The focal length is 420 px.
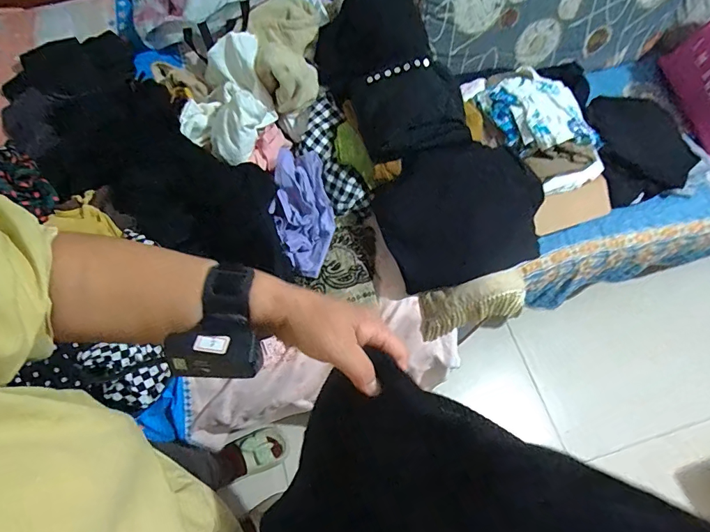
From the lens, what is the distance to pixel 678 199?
106.9cm

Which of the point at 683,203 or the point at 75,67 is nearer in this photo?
the point at 75,67

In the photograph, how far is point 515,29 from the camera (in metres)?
1.049

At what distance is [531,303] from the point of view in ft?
3.773

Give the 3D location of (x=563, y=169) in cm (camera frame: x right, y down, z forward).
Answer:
(44.3, -20.6, 92.7)

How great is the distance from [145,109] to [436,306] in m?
0.746

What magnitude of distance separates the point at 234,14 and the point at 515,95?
65.2 cm

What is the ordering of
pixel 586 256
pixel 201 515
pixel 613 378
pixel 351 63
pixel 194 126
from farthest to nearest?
pixel 613 378 > pixel 586 256 > pixel 351 63 > pixel 194 126 > pixel 201 515

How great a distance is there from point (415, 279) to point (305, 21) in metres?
0.641

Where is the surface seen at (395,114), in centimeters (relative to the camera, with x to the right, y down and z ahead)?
(7.4, -28.3, 80.5)

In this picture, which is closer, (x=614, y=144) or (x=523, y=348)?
(x=614, y=144)

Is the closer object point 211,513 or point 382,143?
point 211,513

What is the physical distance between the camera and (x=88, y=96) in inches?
36.71

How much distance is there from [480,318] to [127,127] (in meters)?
0.812

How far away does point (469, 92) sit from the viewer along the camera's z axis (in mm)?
1026

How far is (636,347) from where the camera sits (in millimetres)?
1282

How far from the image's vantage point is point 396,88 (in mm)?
816

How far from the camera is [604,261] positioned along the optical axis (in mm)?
1058

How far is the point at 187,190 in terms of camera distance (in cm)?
84.8

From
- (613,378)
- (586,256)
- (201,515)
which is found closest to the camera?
(201,515)

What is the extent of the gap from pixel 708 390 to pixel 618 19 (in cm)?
105.9

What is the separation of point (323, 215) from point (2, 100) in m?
0.748

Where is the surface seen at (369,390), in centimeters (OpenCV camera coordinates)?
(1.1, 9.6, 32.7)
